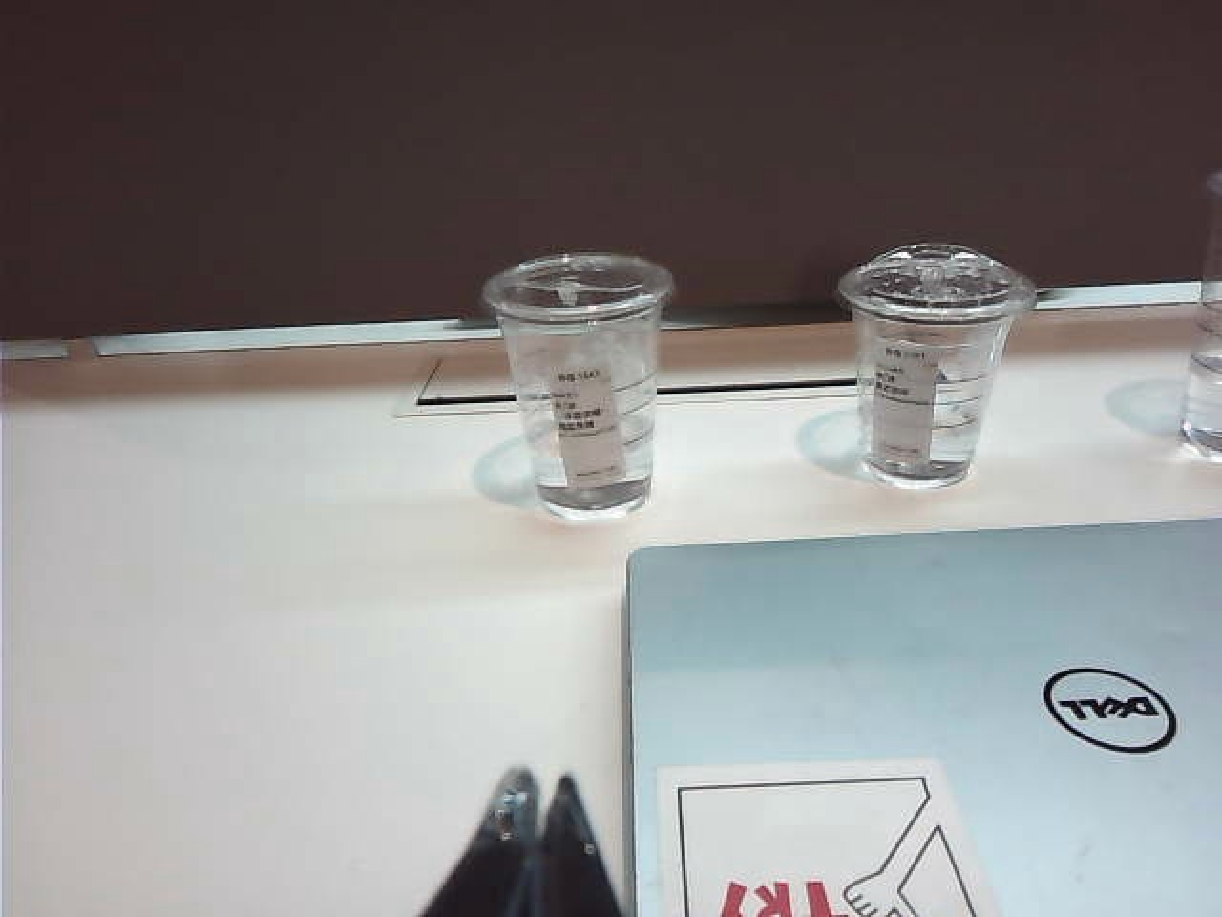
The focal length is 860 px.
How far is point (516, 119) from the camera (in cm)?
64.8
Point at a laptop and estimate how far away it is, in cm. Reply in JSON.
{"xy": [1041, 663], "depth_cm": 32.1}
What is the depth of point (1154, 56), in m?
0.617
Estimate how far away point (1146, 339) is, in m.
0.656
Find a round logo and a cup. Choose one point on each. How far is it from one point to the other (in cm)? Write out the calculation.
Round logo: pixel (1114, 711), depth ≈ 29.8 cm
Cup: pixel (579, 316), depth ≈ 40.4 cm
Difference across the image ≈ 24.3 cm
Depth difference = 40.4 - 29.8 = 10.6 cm
Total distance = √(difference across the image² + depth difference²) = √(24.3² + 10.6²) = 26.5 cm
